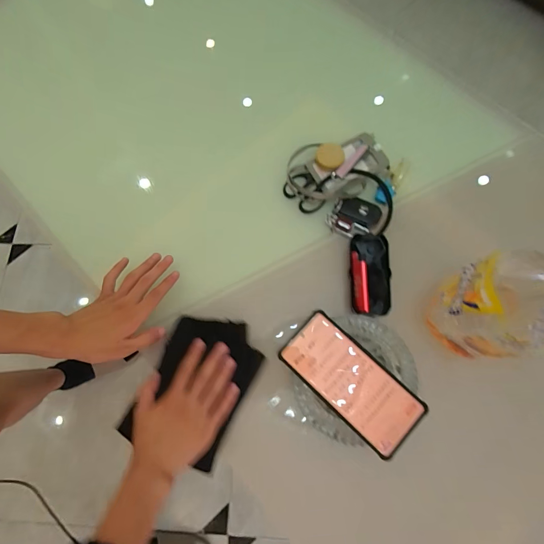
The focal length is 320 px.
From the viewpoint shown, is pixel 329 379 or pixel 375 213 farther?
pixel 375 213

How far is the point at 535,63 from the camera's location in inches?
41.24

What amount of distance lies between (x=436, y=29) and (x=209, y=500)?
1577mm

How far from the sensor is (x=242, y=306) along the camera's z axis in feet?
1.520

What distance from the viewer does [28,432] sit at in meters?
0.836

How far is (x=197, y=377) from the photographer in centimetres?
40.0

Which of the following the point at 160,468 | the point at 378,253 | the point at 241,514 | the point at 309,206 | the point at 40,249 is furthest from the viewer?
the point at 40,249

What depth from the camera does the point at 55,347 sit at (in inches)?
13.57

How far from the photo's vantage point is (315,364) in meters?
0.380

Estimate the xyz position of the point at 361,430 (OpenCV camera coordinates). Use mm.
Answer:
(101, 178, 362)

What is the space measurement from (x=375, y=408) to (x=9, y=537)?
98.9 centimetres

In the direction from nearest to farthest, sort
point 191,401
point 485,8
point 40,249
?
point 191,401, point 40,249, point 485,8

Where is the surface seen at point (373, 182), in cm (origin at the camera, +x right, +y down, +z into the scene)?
(14.9, -13.1, 46.9)

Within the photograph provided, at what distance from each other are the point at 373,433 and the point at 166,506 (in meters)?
0.712

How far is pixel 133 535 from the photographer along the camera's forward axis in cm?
29.7

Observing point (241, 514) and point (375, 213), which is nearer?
point (375, 213)

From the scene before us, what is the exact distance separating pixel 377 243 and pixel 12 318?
0.433 metres

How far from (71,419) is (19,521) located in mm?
247

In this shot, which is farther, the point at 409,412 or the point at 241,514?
the point at 241,514

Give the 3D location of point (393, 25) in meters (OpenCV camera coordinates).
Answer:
(0.415, -0.842, 1.096)

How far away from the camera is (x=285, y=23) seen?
71.1 cm

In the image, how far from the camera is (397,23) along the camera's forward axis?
3.554 ft

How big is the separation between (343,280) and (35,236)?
1.004 meters
